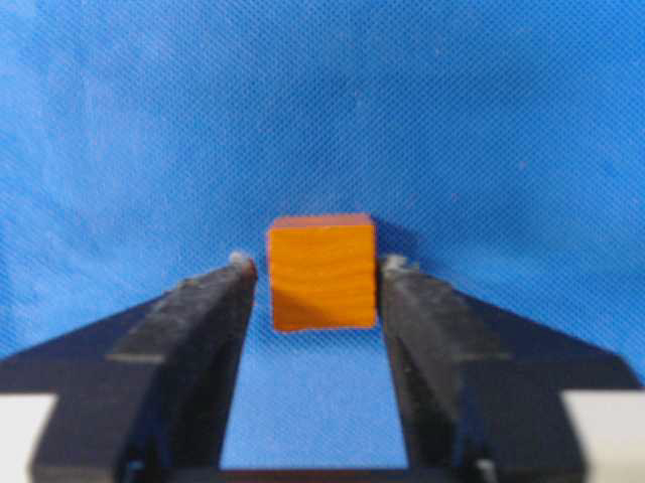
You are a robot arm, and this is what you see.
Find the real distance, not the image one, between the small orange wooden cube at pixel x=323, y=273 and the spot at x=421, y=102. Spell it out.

Fifty-two millimetres.

